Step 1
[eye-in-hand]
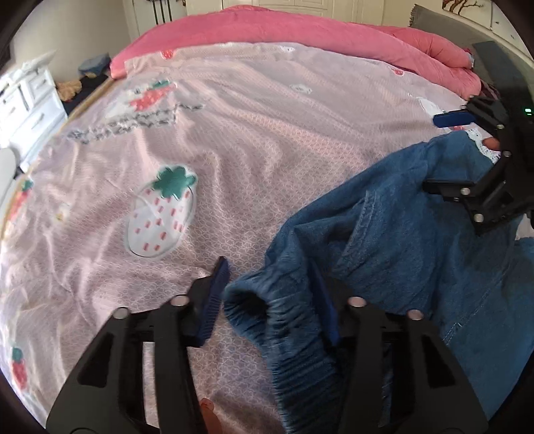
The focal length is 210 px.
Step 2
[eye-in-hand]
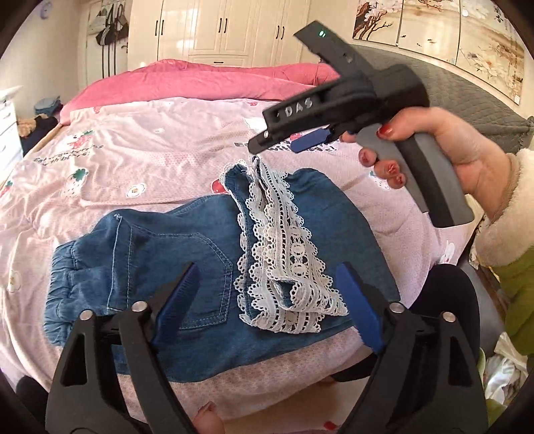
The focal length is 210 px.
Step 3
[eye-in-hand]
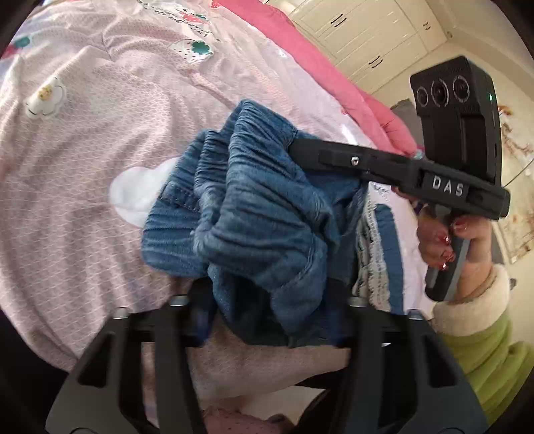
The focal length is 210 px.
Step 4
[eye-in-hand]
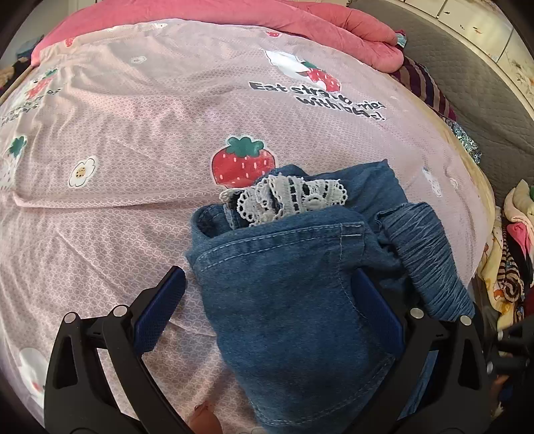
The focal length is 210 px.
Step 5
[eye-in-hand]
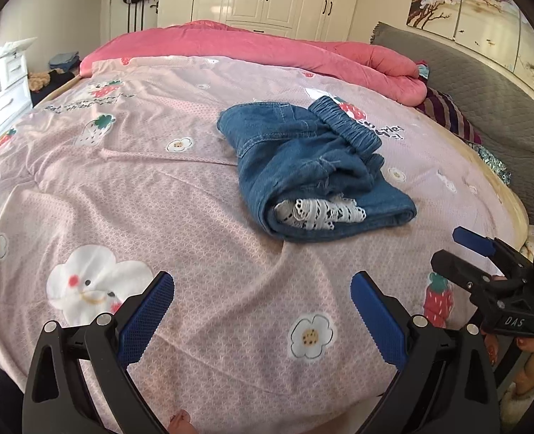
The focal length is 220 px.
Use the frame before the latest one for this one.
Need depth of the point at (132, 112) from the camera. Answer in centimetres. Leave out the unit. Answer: 16.2
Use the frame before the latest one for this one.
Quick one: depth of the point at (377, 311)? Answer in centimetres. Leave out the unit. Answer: 7.4
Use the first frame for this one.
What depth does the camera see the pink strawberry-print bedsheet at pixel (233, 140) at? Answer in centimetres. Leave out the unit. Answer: 18.3
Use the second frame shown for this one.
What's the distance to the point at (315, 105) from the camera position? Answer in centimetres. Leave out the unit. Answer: 12.3
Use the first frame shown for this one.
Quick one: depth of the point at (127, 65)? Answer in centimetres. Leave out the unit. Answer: 38.9
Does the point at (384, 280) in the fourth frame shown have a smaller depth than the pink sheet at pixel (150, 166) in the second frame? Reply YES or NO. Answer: YES
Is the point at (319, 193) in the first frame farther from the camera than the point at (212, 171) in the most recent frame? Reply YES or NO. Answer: NO
